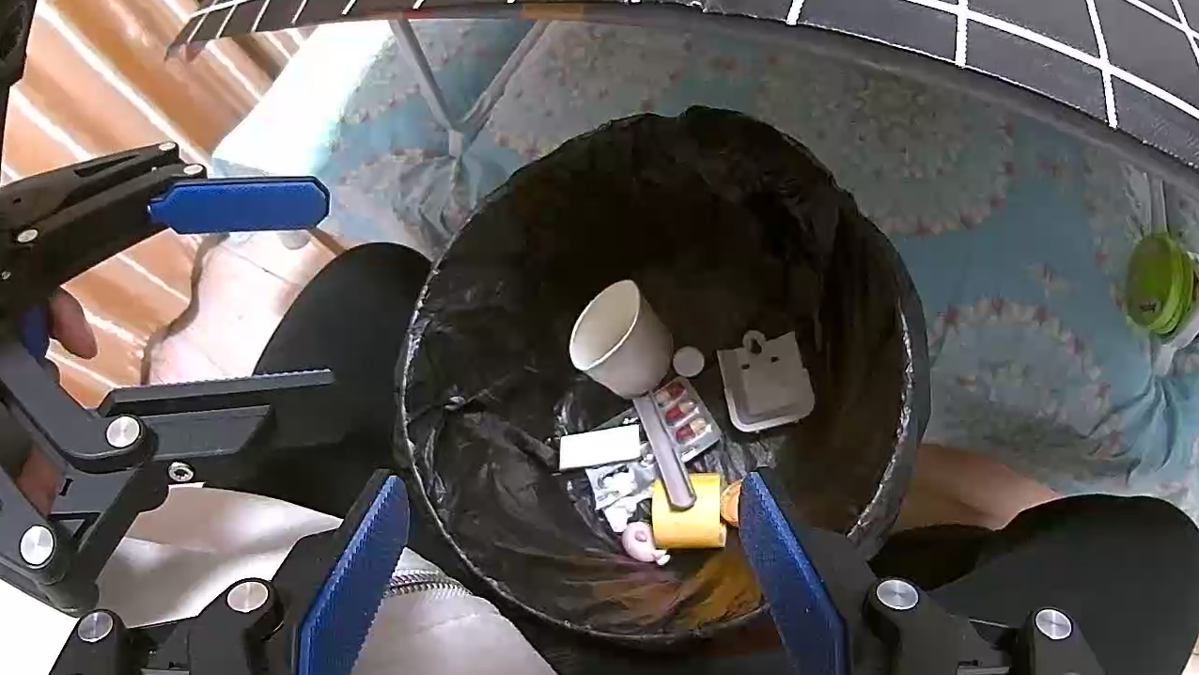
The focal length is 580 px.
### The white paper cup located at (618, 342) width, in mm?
52 mm

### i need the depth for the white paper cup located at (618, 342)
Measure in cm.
32 cm

